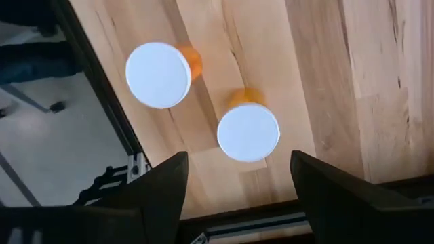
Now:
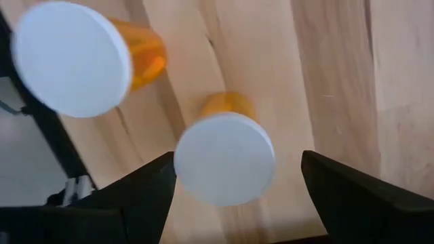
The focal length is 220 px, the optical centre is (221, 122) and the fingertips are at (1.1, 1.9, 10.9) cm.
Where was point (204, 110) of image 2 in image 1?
[229, 102]
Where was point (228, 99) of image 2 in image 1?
[247, 94]
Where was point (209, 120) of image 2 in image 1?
[238, 109]
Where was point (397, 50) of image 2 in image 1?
[367, 55]
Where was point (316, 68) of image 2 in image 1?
[309, 69]
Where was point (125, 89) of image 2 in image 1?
[186, 92]
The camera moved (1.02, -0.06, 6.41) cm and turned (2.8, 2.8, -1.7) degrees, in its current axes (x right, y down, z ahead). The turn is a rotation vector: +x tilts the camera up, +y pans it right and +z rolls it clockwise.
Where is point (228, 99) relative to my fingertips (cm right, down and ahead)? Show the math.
Same point in image 1: (247, 94)
Lens distortion: small
With the camera's turn undone = (247, 94) rotated by (-2.8, -2.8, 1.7) degrees = (237, 106)
Parallax in x = 237 − 228 = 9 px, too small to triangulate
Depth ≈ 14.2 cm
Right of the camera = (x − centre x) × depth ÷ focal length = (228 − 221) × 14.2 ÷ 220 = 0.5 cm
Down from the camera = (y − centre y) × depth ÷ focal length = (99 − 122) × 14.2 ÷ 220 = -1.5 cm
Offset = (right, down, depth) − fingertips = (0.5, -1.5, 14.2) − (1.1, 1.9, 10.9) = (-0.6, -3.4, 3.3) cm
Between the fingers? no
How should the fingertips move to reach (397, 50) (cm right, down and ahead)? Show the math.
Same point in image 1: (367, 55)
Lens distortion: small
With the camera's turn undone = (367, 55) rotated by (-2.8, -2.8, 1.7) degrees = (352, 72)
Parallax in x = 352 − 397 = -45 px
Pixels from centre = 352 − 221 = 131 px
Depth = (focal length × move right − pixels from centre × move ahead) ÷ parallax = (220 × 1.02 − 131 × 6.41) ÷ (-45) = (224.4 − 839.71) ÷ (-45) = -615.31 ÷ (-45) = 13.7 cm
Right of the camera = (x − centre x) × depth ÷ focal length = (397 − 221) × 13.7 ÷ 220 = 11.0 cm
Down from the camera = (y − centre y) × depth ÷ focal length = (50 − 122) × 13.7 ÷ 220 = -4.5 cm
Offset = (right, down, depth) − fingertips = (11.0, -4.5, 13.7) − (1.1, 1.9, 10.9) = (9.9, -6.4, 2.8) cm
Between the fingers? no
